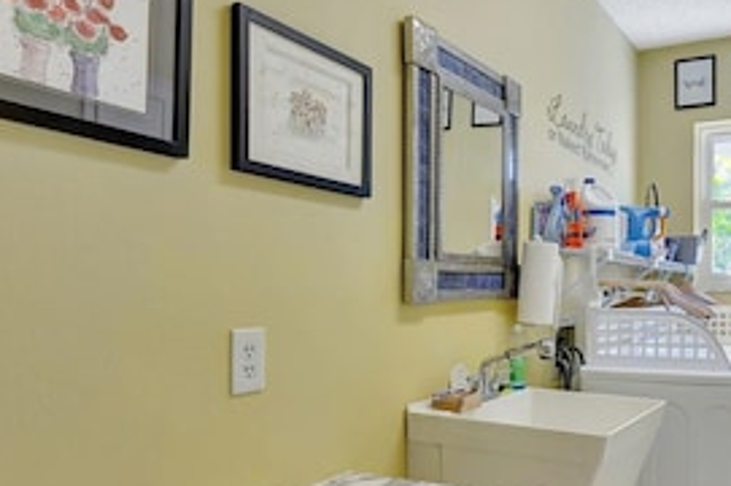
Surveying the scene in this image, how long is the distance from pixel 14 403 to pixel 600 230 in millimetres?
1985

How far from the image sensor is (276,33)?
1434 mm

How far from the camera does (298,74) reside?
58.1 inches

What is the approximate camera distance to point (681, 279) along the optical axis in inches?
123

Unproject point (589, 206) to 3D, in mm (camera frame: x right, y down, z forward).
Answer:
(908, -148, 2402)

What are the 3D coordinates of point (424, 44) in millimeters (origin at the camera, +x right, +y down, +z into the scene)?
(194, -532, 1800)

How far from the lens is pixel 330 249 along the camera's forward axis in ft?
5.06

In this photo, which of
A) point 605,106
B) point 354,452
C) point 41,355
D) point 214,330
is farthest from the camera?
point 605,106

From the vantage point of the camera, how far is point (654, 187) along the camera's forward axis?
3.40 meters

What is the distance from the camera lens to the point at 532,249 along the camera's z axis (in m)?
2.10

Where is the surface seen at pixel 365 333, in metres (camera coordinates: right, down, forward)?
(0.03, 0.23, 1.61)

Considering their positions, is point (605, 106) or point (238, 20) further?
point (605, 106)

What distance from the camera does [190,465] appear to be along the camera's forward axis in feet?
4.07

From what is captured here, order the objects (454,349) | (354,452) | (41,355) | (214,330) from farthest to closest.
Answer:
(454,349)
(354,452)
(214,330)
(41,355)

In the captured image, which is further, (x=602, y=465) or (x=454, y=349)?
(x=454, y=349)

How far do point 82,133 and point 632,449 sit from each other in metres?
1.36

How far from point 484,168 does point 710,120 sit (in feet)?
6.68

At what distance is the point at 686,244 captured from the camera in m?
2.96

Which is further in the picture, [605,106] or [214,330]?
[605,106]

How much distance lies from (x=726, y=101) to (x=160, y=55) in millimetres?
3094

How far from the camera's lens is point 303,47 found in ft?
4.90

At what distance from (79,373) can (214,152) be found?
1.47 ft

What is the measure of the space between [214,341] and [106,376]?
0.20 meters
